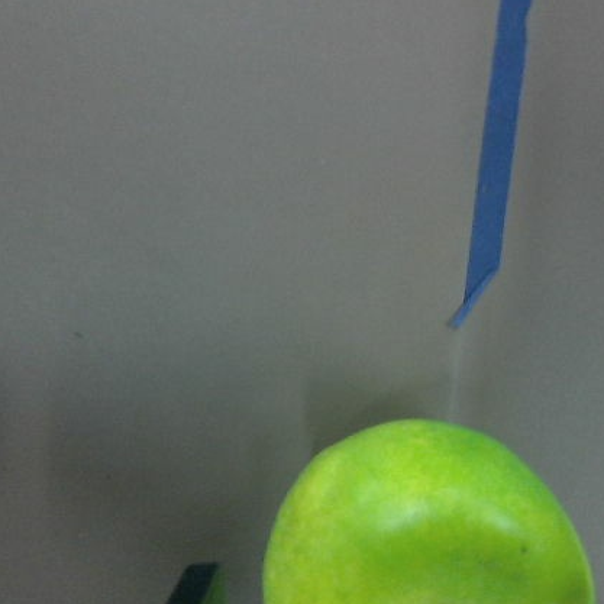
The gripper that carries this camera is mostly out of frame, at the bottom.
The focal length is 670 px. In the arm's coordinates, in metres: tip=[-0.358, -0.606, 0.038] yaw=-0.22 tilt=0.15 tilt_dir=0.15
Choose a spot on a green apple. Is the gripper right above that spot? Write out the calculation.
Green apple: pixel (423, 559)
Spot straight below the gripper: (423, 575)
Offset right in the image ≈ -0.002 m
Offset up in the image ≈ 0.008 m
Image right, in the arm's axes = (cos(yaw), sin(yaw)) = (cos(-0.22), sin(-0.22)) = (0.976, -0.218)
Image up, in the arm's axes = (-sin(yaw), cos(yaw)) = (0.218, 0.976)
Move = offset right * image right + offset up * image up = -0.002 * (0.976, -0.218) + 0.008 * (0.218, 0.976) = (0.000, 0.008) m
Target = tip + move = (-0.358, -0.606) + (0.000, 0.008) = (-0.358, -0.598) m
Length of the move = sqrt(0.000^2 + 0.008^2) = 0.008 m
Lined up (within 0.02 m)? 0.008 < 0.02, so yes
